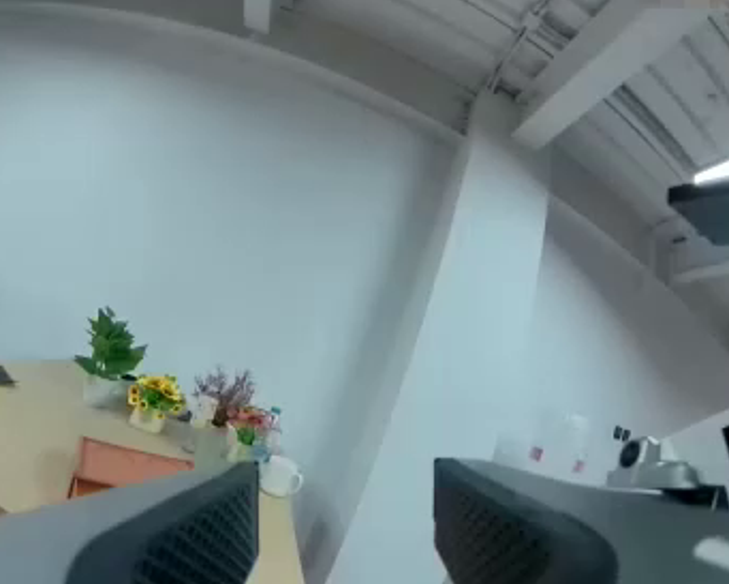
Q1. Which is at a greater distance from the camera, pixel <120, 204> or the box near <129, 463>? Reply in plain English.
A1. Pixel <120, 204>, by depth.

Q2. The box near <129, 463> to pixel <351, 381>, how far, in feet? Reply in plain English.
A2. Around 3.3 ft.

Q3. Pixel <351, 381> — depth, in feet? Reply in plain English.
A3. Approximately 4.6 ft.

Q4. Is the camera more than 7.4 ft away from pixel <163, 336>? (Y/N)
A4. N.

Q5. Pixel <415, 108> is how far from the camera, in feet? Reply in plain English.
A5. Close to 5.3 ft.

